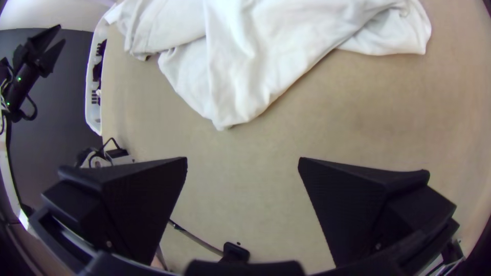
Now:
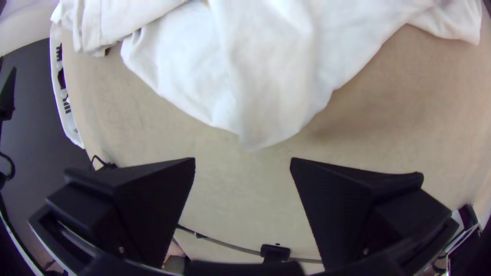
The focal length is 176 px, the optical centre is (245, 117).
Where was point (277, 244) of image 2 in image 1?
[238, 243]
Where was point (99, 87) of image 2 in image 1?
[133, 84]
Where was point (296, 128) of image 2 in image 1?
[246, 115]
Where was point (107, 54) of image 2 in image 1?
[147, 60]
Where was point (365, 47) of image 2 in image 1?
[295, 67]
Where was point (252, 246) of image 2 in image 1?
[218, 244]
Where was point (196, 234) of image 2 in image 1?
[175, 225]
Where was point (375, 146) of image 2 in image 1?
[315, 146]
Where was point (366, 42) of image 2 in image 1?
[296, 63]
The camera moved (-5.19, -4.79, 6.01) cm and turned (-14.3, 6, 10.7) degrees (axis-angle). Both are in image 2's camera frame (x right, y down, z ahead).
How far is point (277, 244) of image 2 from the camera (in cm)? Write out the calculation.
In image 1: (238, 243)
Lens distortion: too large to triangulate
Estimated depth ≈ 20.4 cm
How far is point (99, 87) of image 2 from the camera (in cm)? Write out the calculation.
In image 1: (133, 84)
Lens distortion: too large to triangulate
Estimated depth ≈ 21.3 cm
